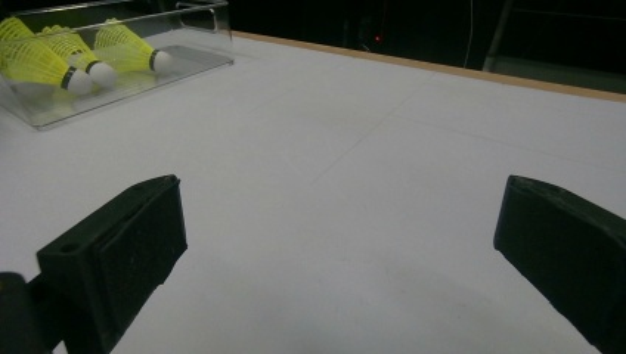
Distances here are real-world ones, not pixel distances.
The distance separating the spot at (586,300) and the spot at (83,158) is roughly 0.311 metres.
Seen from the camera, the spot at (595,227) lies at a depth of 0.064 metres.
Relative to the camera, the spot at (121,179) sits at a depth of 0.234 metres.
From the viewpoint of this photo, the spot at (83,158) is 0.257 metres away.
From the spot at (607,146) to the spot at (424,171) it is 0.167 metres.
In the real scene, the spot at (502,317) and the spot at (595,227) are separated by 0.105 metres, point to point.
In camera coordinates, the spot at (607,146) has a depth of 0.267 metres.
